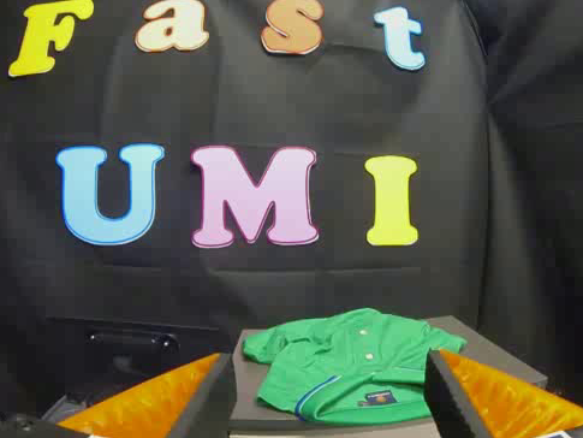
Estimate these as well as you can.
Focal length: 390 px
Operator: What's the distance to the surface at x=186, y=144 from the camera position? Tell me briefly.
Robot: Close to 104.6 centimeters.
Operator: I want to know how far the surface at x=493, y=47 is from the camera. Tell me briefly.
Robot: Maybe 107.9 centimeters.
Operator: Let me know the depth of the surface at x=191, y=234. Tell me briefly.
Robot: Estimated at 104.5 centimeters.
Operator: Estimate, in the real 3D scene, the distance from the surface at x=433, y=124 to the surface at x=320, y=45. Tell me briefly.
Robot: Just about 46.2 centimeters.
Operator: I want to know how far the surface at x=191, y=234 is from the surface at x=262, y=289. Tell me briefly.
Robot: About 25.9 centimeters.
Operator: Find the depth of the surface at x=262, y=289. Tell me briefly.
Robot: Estimated at 107.2 centimeters.
